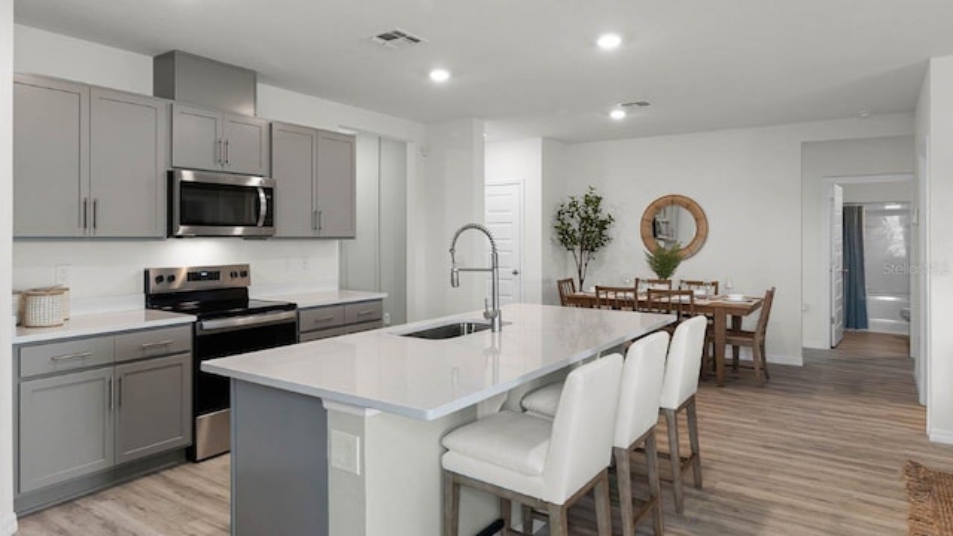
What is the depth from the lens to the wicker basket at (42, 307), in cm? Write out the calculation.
Opposite edges: (21, 307), (69, 307)
Actual span parallel to the image plane ~ 25.3 cm
Apparent span = 69 - 21 = 48 px
Focal length ~ 620 px
Distance from the camera = focal length * actual span / apparent span = 620 * 25.3 / 48 = 326.8 cm
